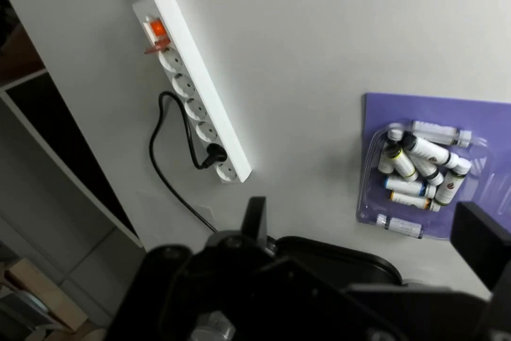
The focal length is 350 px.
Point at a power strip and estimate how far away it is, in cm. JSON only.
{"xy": [160, 15], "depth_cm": 49.9}
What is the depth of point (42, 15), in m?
0.603
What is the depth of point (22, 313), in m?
1.156
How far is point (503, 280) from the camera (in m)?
0.092
